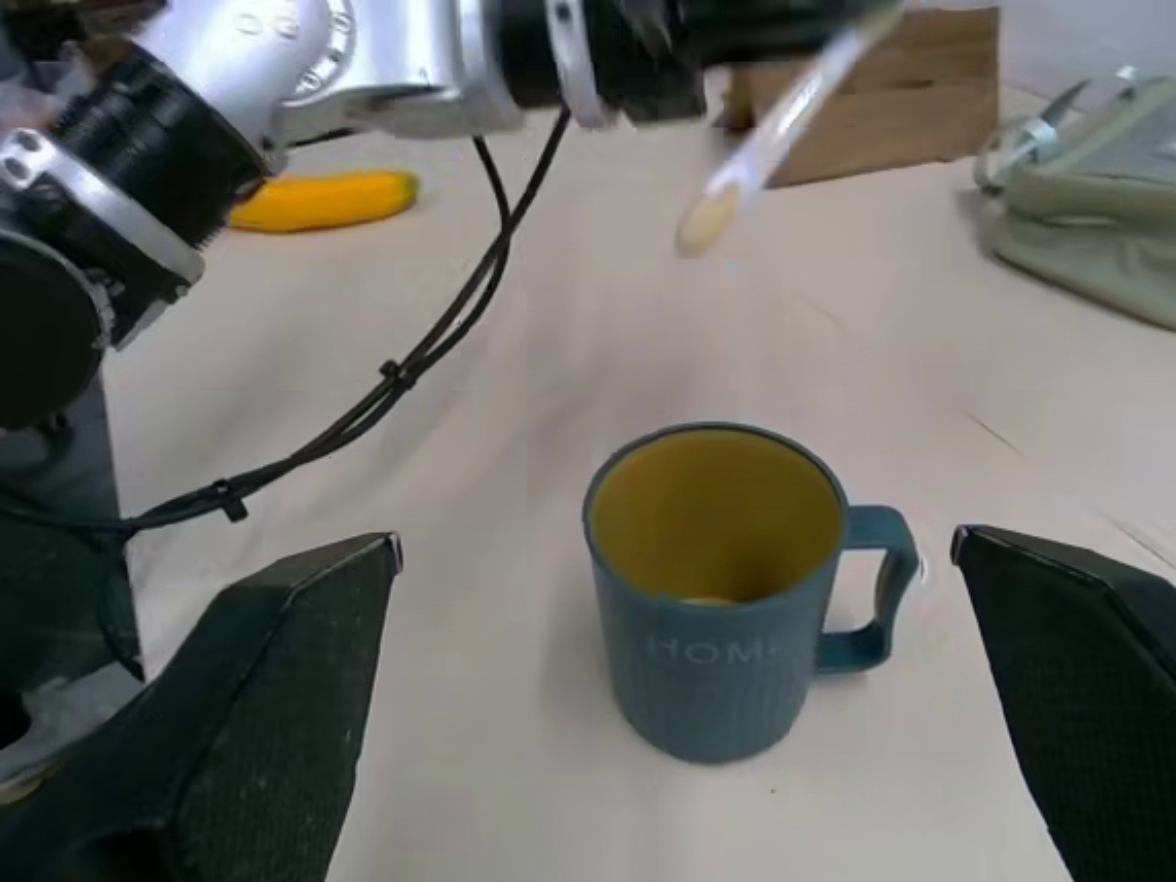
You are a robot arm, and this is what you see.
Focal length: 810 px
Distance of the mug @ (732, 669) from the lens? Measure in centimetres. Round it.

23

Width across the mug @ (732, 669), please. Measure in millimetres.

98

